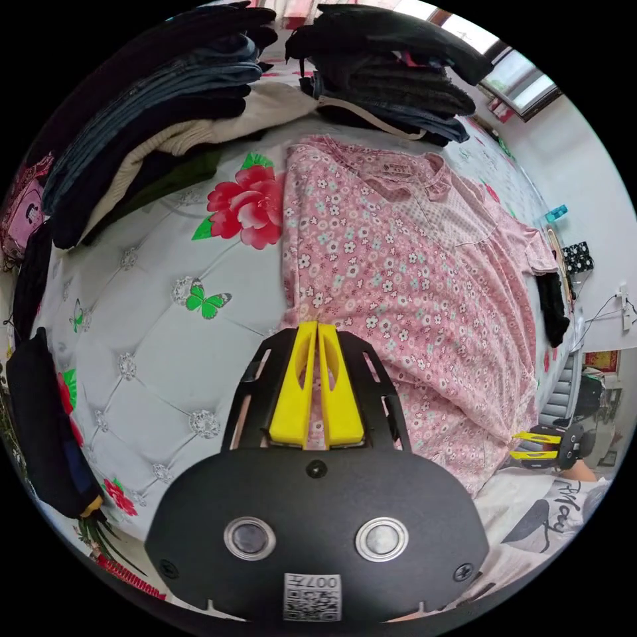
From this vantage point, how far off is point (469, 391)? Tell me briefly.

Roughly 17.6 cm.

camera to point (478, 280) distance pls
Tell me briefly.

About 21.7 cm.

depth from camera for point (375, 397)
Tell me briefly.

It's about 7.5 cm away.

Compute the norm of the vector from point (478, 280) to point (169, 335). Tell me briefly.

~39.9 cm

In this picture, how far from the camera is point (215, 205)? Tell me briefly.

Somewhere near 17.2 cm.

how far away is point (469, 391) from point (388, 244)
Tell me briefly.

It's about 19.6 cm.

